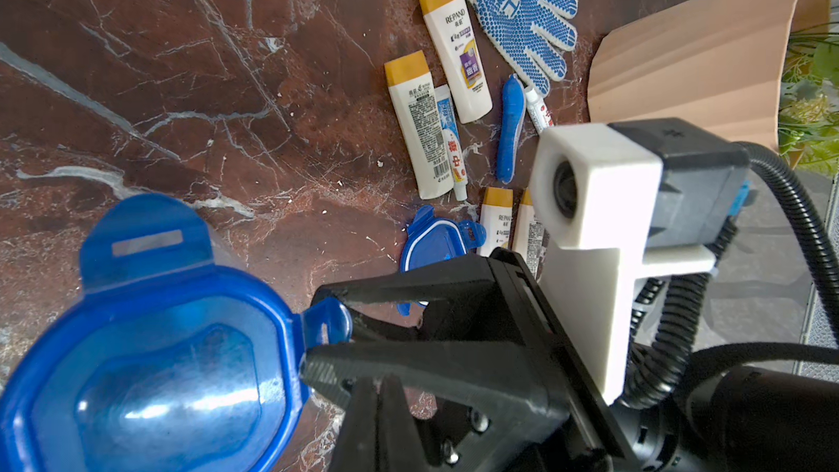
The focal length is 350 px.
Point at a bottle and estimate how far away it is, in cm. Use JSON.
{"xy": [409, 79], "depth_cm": 29.2}
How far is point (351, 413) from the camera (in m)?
0.08
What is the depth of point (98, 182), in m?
0.21
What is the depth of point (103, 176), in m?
0.21
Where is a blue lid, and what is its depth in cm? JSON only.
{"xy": [441, 238], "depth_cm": 36.1}
